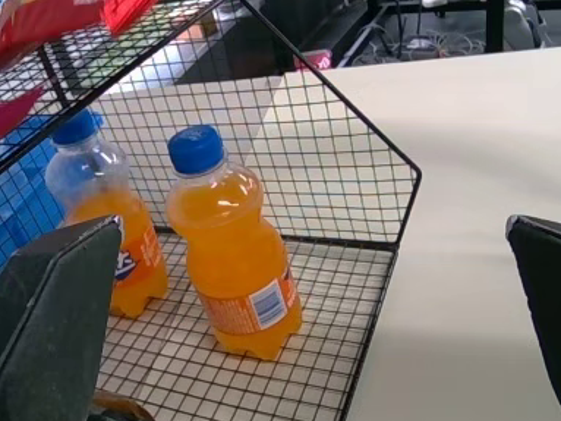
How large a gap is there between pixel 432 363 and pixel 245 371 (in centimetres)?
11.2

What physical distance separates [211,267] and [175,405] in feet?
0.30

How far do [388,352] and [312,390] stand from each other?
0.171ft

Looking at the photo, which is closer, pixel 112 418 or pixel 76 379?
pixel 76 379

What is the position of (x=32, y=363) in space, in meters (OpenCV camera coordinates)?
(-0.029, 0.018, 0.066)

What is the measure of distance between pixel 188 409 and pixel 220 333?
1.90 inches

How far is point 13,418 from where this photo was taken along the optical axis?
6.2cm

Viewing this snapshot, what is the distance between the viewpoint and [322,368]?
0.35 meters

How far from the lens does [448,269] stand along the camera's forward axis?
39.7cm

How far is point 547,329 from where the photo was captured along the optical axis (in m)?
0.09

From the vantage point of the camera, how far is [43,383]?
6.8 cm

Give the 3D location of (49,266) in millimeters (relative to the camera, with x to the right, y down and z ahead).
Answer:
(-30, 7, 74)

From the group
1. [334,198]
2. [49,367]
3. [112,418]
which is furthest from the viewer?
[334,198]

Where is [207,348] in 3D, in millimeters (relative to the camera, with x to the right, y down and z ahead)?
(-48, 91, 381)

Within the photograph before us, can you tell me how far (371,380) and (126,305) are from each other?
18.1cm

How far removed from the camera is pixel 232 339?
13.95 inches

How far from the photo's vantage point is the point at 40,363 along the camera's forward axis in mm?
68

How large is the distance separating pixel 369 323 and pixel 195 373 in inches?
4.51

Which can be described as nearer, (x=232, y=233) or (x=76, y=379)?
(x=76, y=379)

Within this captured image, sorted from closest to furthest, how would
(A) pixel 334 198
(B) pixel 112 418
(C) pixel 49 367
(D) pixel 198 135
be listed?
(C) pixel 49 367, (B) pixel 112 418, (D) pixel 198 135, (A) pixel 334 198

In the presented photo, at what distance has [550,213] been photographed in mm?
425

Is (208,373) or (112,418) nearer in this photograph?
(112,418)

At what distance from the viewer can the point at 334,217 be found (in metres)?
0.46
